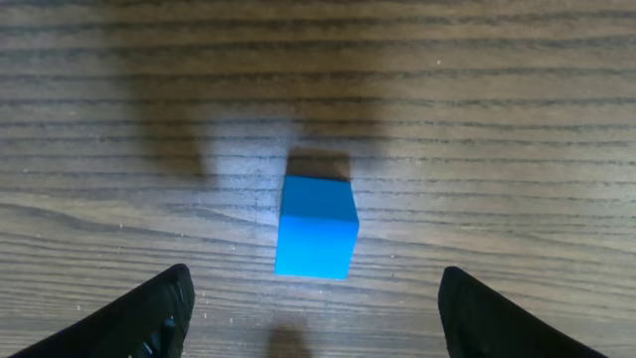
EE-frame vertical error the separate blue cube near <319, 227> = Up by 1cm.
